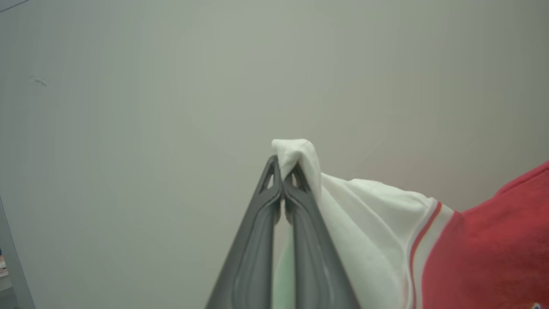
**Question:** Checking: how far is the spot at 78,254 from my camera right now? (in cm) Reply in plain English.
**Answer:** By my estimate, the spot at 78,254 is 40.3 centimetres from the camera.

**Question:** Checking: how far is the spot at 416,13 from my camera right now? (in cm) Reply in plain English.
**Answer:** By my estimate, the spot at 416,13 is 36.0 centimetres from the camera.

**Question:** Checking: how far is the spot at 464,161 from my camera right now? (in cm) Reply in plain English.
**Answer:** By my estimate, the spot at 464,161 is 35.5 centimetres from the camera.

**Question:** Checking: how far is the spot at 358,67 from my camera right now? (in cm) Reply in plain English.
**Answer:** By my estimate, the spot at 358,67 is 36.3 centimetres from the camera.

